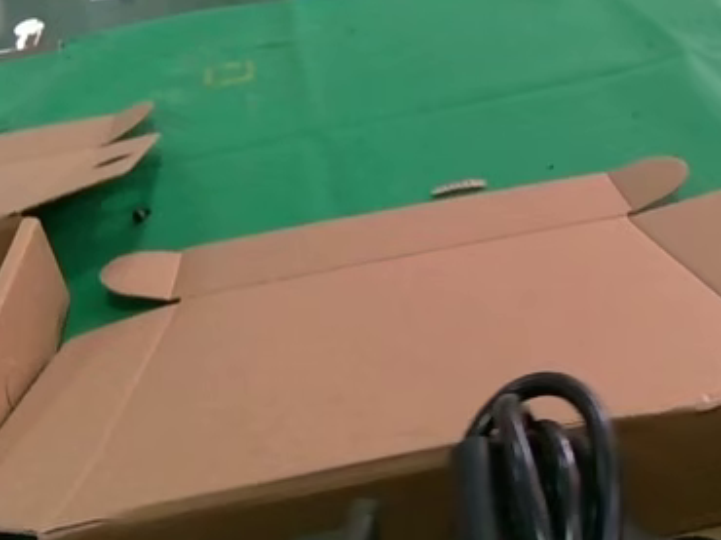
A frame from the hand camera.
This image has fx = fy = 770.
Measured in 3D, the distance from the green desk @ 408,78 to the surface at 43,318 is thirty-one centimetres.
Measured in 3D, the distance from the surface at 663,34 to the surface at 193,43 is forty centimetres.
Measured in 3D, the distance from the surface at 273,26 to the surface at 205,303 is thirty-nine centimetres.
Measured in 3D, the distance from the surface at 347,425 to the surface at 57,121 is forty-three centimetres.
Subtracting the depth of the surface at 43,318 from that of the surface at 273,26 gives thirty-one centimetres.
